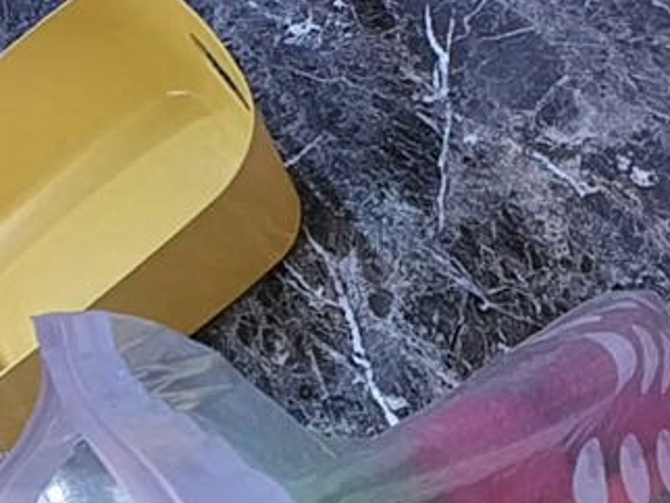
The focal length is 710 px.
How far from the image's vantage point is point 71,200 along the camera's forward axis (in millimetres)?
509

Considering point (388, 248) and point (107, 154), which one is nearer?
point (388, 248)

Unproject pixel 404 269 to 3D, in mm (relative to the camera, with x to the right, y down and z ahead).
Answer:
(41, 10, 420)

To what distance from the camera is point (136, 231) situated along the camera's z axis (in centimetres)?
48.1

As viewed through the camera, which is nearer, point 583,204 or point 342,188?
point 583,204

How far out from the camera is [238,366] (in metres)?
0.43

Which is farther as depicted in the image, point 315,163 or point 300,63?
point 300,63

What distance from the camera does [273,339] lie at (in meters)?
0.43

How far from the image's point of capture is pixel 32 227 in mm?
511

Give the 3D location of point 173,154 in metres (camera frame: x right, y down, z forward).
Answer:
(-0.115, -0.069, 0.496)

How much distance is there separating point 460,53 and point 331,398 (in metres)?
0.24

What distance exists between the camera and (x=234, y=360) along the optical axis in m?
0.43

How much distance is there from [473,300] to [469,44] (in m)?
0.18

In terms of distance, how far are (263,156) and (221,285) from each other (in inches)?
3.45

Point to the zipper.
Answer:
[146, 435]

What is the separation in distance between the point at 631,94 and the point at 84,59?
0.36 meters

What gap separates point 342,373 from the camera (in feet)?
1.34

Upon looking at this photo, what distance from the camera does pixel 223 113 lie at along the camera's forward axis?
0.49 metres
